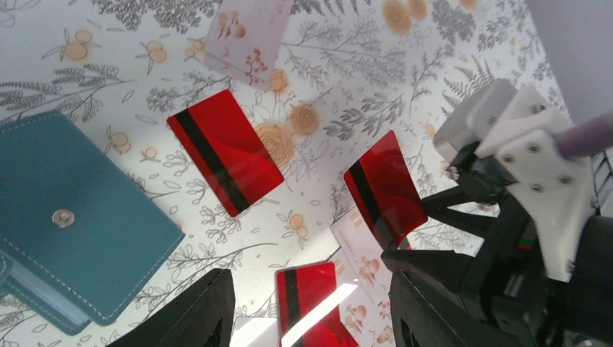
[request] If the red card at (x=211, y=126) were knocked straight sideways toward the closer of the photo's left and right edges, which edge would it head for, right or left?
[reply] Left
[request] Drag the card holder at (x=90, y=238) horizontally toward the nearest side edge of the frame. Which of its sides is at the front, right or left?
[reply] Left
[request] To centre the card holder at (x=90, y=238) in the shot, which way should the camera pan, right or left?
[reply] Left
